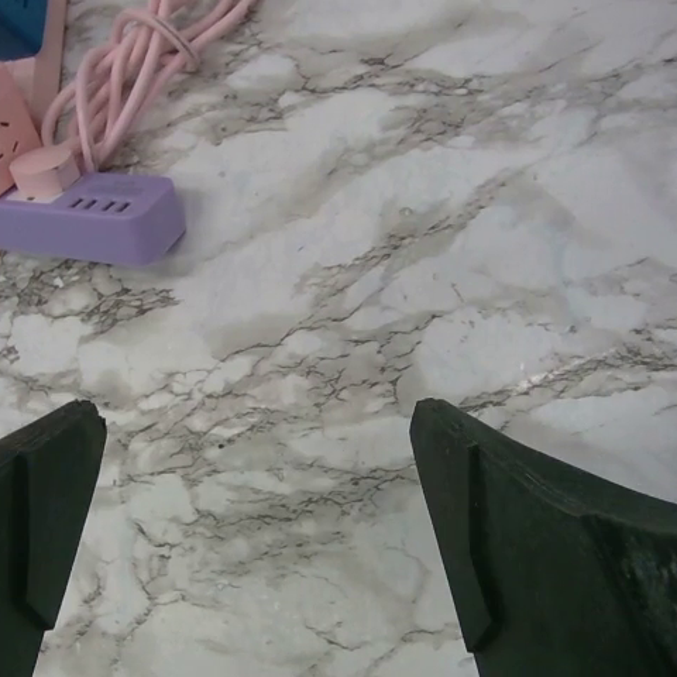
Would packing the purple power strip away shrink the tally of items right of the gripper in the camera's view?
no

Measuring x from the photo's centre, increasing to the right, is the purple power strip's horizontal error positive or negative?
negative

